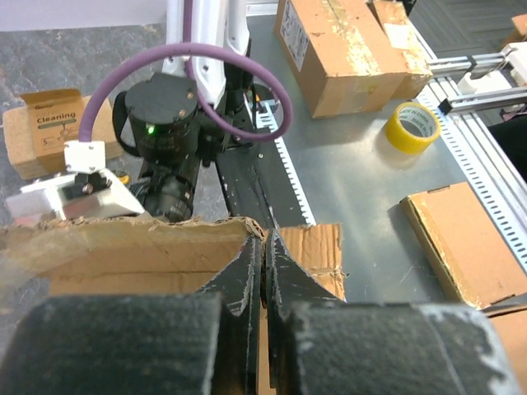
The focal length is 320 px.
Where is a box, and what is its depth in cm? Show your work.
Location: (344, 63)
Edge pixels: (292, 71), (383, 32)
Size in the image = √((383 - 292)² + (71 - 32)²) = 99 px
Physical size ≈ 18.9 cm
Distance = focal length · physical size / size in the image = 320 · 18.9 / 99 = 61.1 cm
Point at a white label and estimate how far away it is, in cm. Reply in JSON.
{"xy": [291, 29], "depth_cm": 63.7}
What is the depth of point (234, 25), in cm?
40.4
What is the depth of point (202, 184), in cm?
53.5
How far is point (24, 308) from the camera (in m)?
0.415
